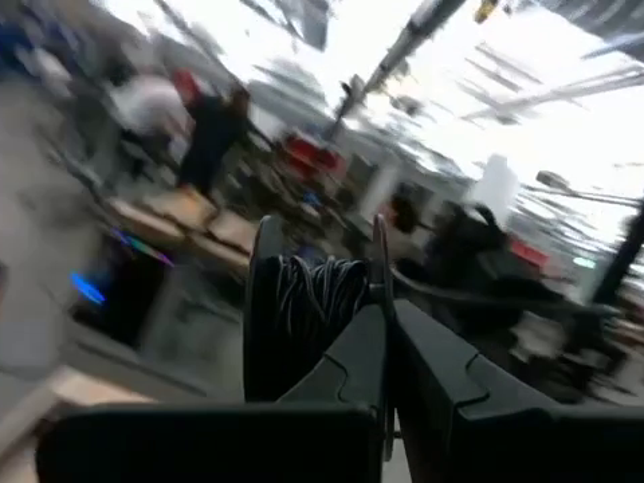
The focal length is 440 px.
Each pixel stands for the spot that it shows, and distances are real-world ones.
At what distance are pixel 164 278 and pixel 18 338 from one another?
707 mm

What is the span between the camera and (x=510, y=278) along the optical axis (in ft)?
1.015

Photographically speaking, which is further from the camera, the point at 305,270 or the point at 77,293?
the point at 77,293

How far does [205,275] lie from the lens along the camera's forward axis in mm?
2371

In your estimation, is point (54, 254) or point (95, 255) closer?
point (95, 255)

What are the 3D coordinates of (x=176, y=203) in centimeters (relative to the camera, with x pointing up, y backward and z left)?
(22.5, -262.2, 85.6)

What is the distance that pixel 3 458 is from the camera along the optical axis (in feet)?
2.093

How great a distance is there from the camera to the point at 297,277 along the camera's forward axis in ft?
0.408

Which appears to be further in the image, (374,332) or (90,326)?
(90,326)

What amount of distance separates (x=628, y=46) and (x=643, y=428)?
3.216 m

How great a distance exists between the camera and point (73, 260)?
10.164ft

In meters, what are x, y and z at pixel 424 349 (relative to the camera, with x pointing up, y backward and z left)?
(-0.019, -0.075, -0.018)

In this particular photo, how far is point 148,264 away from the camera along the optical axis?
2374 millimetres

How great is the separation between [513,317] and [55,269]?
3.200 meters

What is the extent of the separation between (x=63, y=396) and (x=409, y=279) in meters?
0.701

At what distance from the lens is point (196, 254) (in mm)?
2207

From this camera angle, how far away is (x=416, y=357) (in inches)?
3.02
